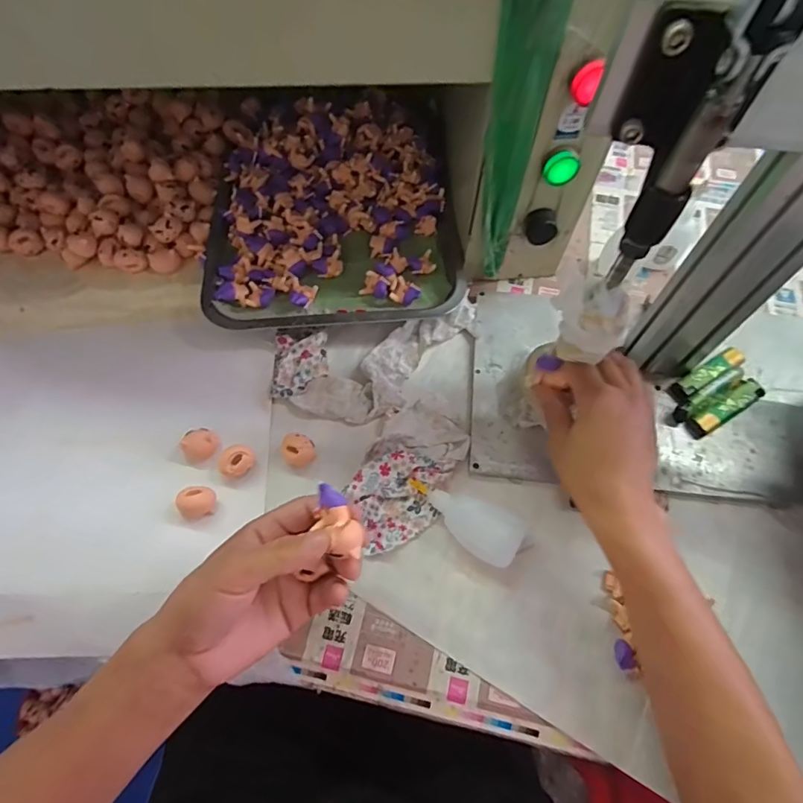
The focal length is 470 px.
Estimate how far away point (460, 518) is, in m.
0.376
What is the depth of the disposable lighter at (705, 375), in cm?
45.1
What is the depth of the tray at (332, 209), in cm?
51.5
